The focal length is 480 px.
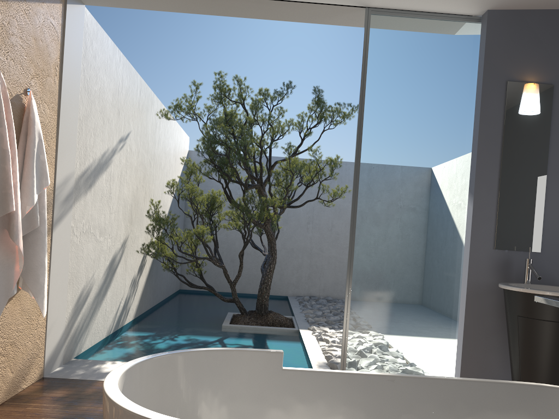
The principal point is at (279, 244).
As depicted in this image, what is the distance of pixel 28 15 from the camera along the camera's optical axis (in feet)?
10.2

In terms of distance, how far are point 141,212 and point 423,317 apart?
394 cm

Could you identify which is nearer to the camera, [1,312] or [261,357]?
[261,357]

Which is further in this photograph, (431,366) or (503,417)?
(431,366)

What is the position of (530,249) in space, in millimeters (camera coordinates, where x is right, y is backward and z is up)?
(1907, -3662, -34)

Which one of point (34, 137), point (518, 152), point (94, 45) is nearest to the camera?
point (34, 137)

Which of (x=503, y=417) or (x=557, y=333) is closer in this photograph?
(x=503, y=417)

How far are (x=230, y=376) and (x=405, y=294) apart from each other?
6.92 ft

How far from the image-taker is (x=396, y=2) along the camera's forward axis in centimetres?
359

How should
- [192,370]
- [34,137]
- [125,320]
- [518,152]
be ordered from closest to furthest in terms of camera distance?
[192,370], [34,137], [518,152], [125,320]

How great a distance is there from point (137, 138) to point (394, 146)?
3399mm

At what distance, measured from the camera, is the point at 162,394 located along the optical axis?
1.88 meters

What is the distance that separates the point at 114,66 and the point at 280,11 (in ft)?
6.30

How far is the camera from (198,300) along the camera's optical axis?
335 inches

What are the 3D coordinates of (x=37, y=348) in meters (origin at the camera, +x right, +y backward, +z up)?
(-1.79, -3.57, -0.77)

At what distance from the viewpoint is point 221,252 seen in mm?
9572

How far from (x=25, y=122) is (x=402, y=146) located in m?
2.67

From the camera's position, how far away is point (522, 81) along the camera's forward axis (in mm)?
3641

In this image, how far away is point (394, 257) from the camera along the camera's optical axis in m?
3.76

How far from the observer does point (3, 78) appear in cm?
283

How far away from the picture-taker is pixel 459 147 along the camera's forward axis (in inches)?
148

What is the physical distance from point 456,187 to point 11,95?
317 cm

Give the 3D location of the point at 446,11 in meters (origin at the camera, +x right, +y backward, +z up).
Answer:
(1.27, -3.68, 1.78)
